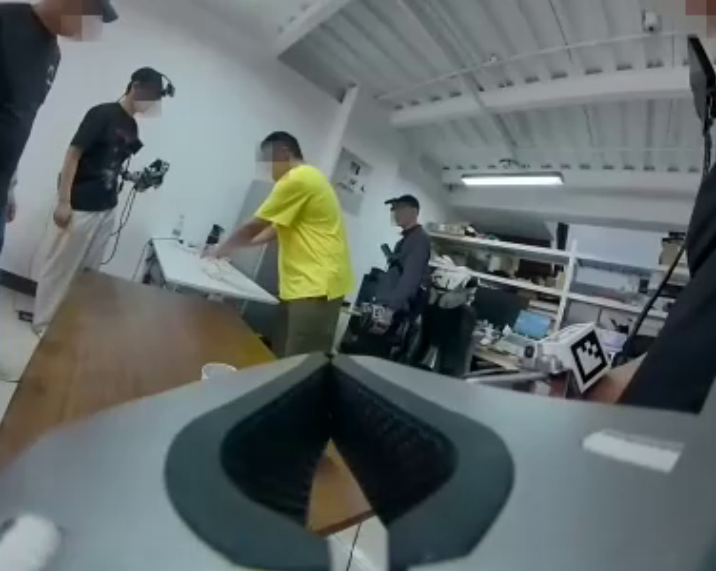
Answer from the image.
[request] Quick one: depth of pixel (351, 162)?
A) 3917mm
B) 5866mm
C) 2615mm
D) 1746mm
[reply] C)
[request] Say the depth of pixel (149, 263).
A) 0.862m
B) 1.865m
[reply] B)
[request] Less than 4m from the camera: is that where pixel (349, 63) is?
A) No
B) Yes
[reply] B)
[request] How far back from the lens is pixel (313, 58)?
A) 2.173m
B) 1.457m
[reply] A)
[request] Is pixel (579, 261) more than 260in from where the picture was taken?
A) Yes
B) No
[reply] B)
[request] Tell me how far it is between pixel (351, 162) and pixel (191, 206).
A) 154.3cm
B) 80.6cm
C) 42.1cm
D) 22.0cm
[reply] A)
